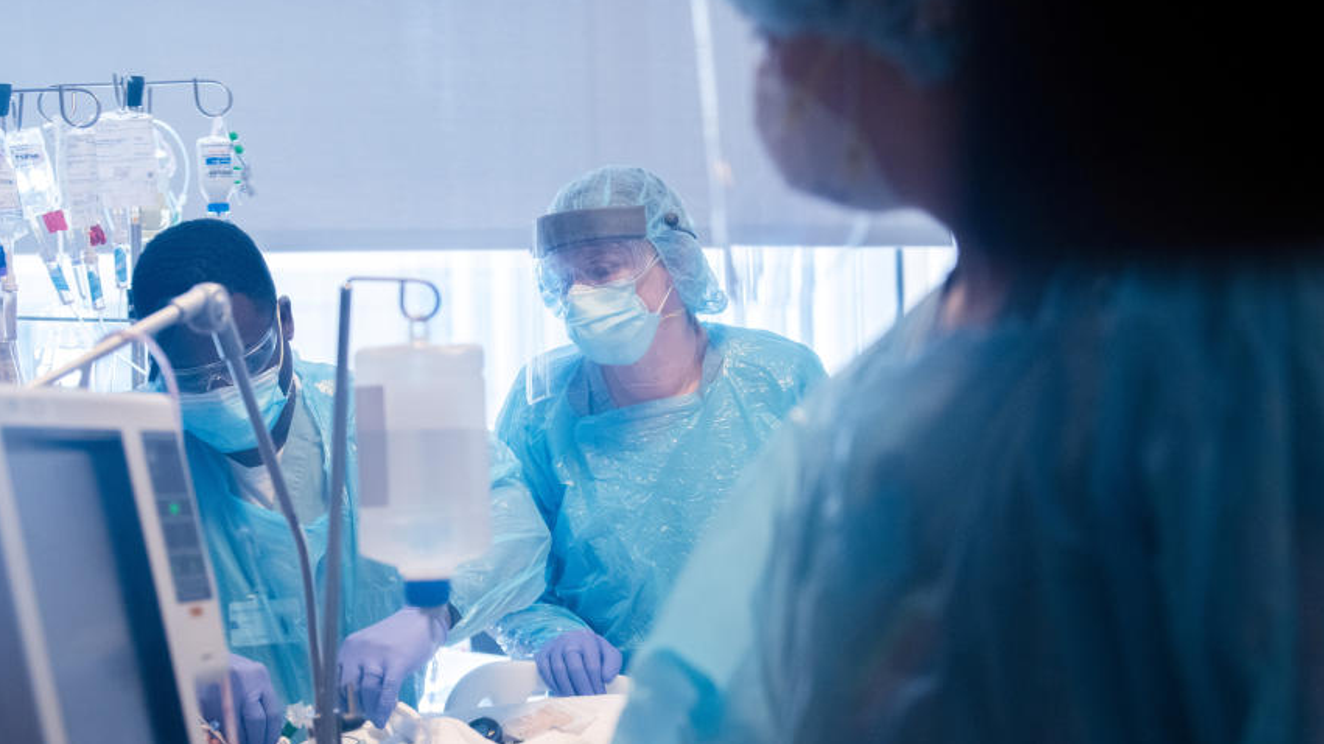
The camera sees the hanging iv fluid bag at 423,459 at a depth of 1.17 m.
The range from the camera to the hair net at 655,232 is 2.22 m.
The actual length of the hanging iv fluid bag at 423,459 is close to 0.21 m.
